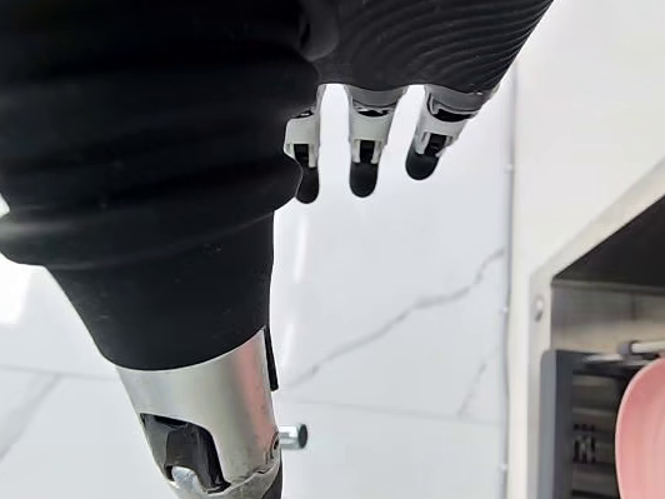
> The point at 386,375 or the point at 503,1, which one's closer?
the point at 503,1
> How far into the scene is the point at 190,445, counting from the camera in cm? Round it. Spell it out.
seven centimetres
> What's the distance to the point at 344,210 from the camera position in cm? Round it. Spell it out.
sixty-four centimetres
